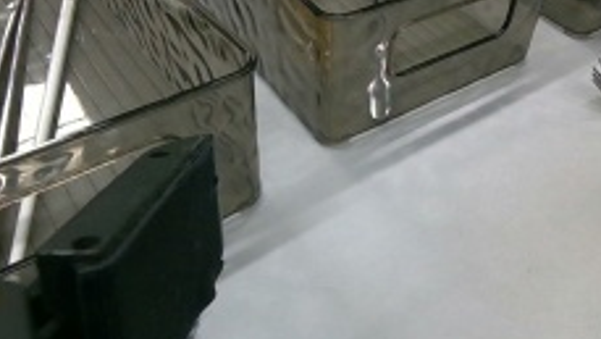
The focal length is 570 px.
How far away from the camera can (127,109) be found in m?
0.308

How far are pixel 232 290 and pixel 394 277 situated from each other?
0.065 m

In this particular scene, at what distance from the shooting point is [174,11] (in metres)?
0.265

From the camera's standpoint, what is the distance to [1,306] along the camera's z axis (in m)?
0.068

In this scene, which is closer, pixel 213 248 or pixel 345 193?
pixel 213 248

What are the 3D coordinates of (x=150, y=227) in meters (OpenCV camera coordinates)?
(-0.019, 0.007, 0.078)

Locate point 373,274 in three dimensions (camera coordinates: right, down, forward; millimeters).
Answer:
(31, 43, 237)

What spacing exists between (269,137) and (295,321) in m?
0.102

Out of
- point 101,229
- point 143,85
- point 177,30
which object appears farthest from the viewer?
point 143,85

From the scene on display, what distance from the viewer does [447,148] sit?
11.22 inches

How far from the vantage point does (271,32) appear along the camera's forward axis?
28.6cm

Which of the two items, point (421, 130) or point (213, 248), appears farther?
point (421, 130)

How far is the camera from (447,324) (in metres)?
0.220

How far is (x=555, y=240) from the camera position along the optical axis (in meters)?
0.244

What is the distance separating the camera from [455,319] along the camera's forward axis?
0.726 ft

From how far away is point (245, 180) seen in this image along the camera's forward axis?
0.247 metres

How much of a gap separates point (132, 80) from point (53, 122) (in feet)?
0.149

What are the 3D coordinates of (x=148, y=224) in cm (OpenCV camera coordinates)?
(-1.9, 0.7, 7.7)

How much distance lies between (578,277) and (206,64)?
186mm

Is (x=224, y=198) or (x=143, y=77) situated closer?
(x=224, y=198)

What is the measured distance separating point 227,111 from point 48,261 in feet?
0.489

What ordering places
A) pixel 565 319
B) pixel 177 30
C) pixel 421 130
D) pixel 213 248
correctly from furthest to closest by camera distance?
1. pixel 421 130
2. pixel 177 30
3. pixel 565 319
4. pixel 213 248

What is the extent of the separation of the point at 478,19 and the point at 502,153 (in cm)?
12.1
